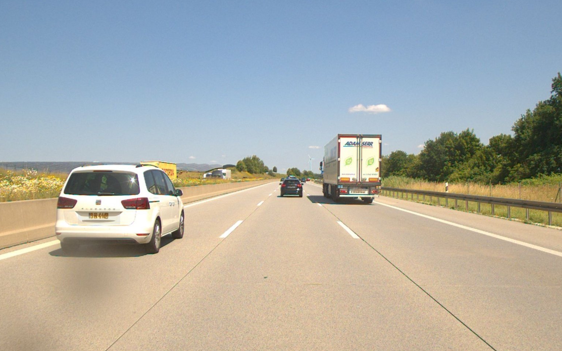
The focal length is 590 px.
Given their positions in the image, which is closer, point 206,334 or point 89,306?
point 206,334

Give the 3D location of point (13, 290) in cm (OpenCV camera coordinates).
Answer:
(-352, 145, 795)

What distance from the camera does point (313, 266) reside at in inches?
399

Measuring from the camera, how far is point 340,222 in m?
20.0

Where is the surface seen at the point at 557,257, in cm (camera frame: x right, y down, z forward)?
(544, 155, 1150)

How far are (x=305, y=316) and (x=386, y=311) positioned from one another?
98 cm

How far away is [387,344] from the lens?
5.39m

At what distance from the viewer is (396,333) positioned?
586cm

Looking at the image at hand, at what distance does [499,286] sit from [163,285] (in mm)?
4807

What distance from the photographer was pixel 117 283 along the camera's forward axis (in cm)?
843

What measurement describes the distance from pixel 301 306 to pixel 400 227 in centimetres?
1160

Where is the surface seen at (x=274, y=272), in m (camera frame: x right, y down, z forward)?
(-0.10, 1.47, 9.43)

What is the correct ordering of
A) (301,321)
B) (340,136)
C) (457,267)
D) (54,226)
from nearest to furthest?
(301,321), (54,226), (457,267), (340,136)

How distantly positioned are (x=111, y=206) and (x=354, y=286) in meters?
3.78

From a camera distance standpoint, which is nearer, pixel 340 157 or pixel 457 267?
pixel 457 267

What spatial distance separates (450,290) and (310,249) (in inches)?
186

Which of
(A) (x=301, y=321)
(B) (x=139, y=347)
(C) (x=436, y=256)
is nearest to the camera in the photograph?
(B) (x=139, y=347)

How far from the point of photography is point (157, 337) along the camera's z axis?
5.66m

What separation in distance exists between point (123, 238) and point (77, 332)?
3.70 m

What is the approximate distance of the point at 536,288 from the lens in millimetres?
8191

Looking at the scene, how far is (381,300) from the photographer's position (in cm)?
731

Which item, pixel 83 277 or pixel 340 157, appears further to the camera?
pixel 340 157

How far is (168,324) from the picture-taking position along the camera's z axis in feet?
20.2
